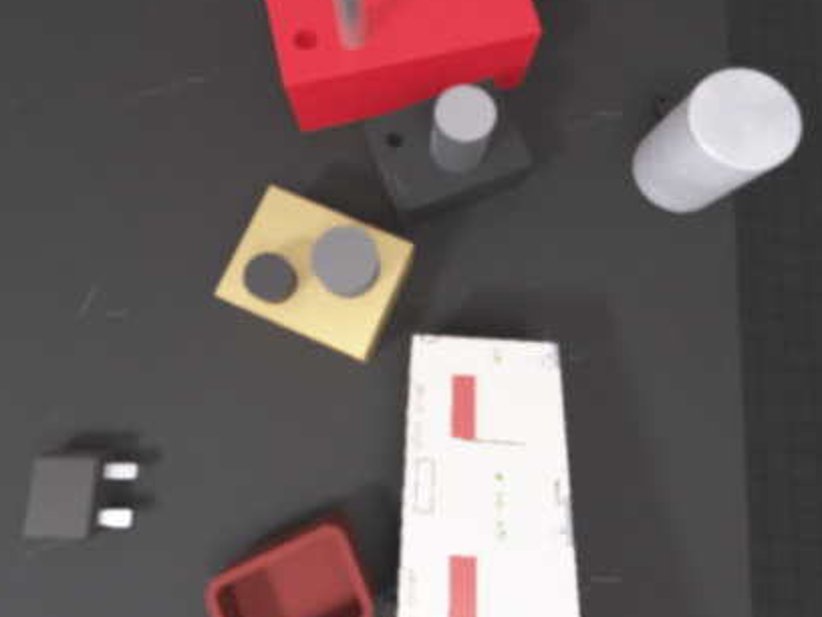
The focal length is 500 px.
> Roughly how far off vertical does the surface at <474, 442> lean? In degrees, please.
77
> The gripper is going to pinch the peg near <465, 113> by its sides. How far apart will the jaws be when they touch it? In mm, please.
28
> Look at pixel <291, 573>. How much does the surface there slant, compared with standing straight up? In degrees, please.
90
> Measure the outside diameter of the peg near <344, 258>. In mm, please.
31
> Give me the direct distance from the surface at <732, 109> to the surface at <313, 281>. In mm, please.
218
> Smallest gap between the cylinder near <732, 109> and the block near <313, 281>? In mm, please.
142
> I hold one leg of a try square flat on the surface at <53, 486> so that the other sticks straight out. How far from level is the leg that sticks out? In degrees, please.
90
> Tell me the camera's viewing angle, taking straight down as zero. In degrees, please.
8
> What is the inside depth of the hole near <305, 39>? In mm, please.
12
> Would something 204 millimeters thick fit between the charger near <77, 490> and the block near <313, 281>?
no
